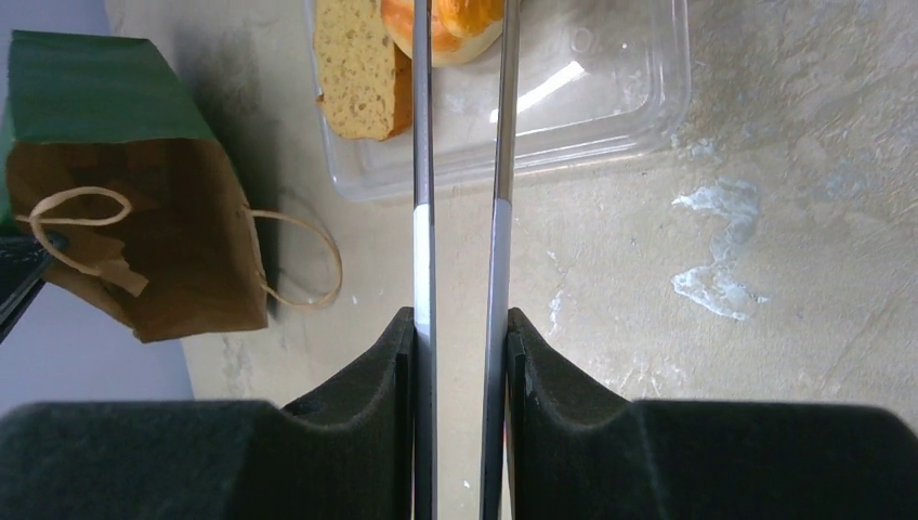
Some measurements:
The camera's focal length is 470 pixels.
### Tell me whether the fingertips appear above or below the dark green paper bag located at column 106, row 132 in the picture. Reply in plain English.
In the picture, the fingertips are below the dark green paper bag located at column 106, row 132.

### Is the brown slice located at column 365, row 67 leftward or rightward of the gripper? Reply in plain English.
Measured against the claw, the brown slice located at column 365, row 67 lies left.

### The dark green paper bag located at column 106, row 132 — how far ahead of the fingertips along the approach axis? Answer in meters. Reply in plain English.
The remaining forward travel before the fingers are even with the dark green paper bag located at column 106, row 132 is 0.197 meters.

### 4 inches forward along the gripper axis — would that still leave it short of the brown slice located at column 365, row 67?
yes

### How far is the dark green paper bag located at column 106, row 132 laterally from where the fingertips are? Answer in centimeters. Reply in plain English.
With respect to the gripper tips, the lateral displacement of the dark green paper bag located at column 106, row 132 is 25.3 centimeters to the left.

